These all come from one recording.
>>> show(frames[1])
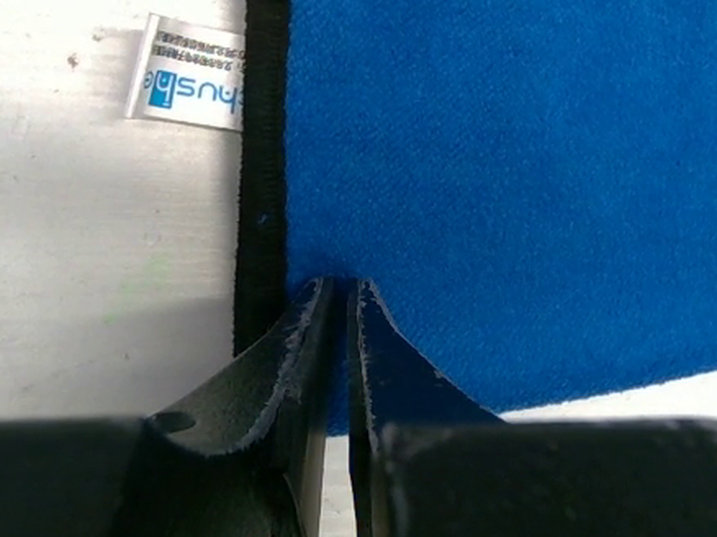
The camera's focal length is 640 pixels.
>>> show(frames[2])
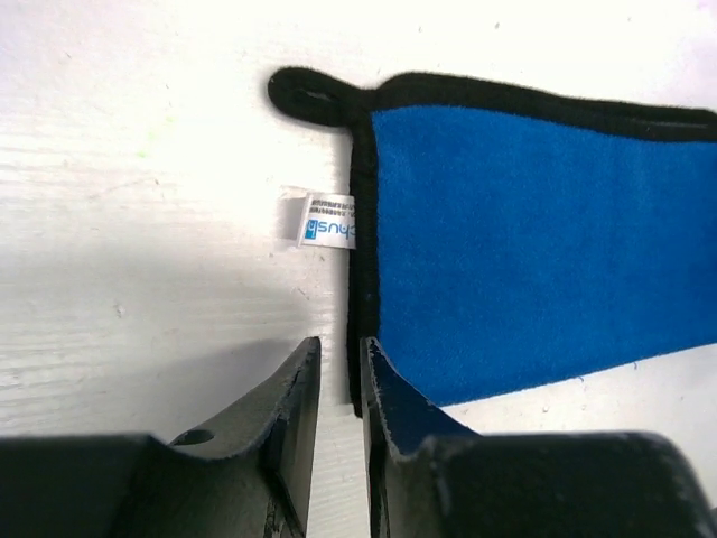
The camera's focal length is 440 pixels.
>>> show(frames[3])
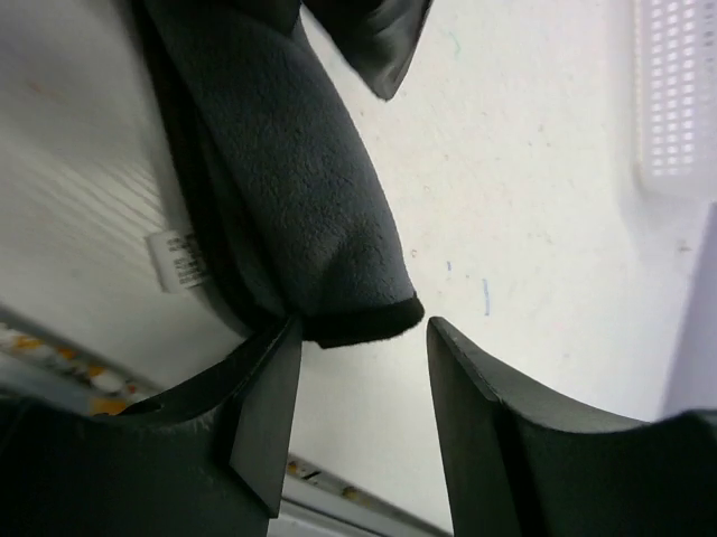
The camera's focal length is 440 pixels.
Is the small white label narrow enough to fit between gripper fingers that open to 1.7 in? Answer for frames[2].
Yep.
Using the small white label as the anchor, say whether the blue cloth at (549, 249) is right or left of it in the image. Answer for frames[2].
Right.
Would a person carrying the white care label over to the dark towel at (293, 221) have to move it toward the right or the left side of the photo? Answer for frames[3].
Right.
